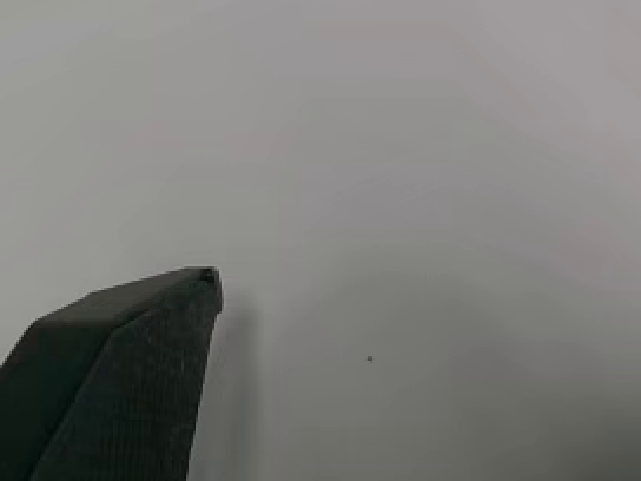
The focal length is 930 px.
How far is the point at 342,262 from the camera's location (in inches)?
4.95

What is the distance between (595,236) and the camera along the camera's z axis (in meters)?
0.122

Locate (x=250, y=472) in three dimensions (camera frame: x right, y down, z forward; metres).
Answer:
(-0.007, 0.026, 0.106)

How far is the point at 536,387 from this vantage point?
108mm

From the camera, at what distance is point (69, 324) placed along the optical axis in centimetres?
7.9

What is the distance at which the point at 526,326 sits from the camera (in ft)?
0.376

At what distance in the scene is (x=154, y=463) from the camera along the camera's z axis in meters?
0.083

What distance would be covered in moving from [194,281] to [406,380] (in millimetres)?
31

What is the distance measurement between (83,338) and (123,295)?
14mm

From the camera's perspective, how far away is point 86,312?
0.272 ft

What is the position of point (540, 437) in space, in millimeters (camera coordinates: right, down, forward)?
(25, 22, 104)

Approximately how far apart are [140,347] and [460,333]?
0.047 meters

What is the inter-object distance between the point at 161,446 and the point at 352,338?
0.122 ft

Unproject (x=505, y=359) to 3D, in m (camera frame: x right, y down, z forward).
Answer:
(0.022, 0.014, 0.112)

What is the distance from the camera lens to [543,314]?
0.379 ft

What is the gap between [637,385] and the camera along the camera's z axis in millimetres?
107
